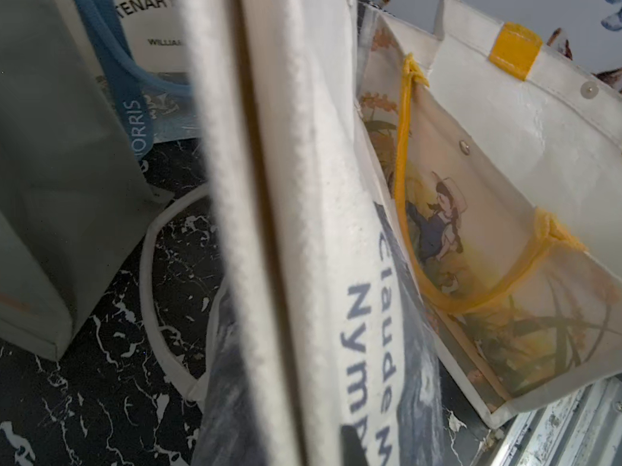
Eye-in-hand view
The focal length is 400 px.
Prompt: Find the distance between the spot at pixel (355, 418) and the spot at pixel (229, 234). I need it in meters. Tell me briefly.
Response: The spot at pixel (355, 418) and the spot at pixel (229, 234) are 0.042 meters apart.

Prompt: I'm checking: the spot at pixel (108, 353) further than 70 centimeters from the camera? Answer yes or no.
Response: no

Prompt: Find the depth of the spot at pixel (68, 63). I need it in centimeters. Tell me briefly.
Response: The distance from the camera to the spot at pixel (68, 63) is 28.8 centimeters.

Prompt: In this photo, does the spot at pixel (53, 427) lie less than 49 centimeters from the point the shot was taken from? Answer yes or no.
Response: yes

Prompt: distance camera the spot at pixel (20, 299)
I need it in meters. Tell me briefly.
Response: In camera coordinates, the spot at pixel (20, 299) has a depth of 0.373 meters.

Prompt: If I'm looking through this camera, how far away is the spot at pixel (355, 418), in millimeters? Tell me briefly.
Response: The distance from the camera to the spot at pixel (355, 418) is 79 millimeters.

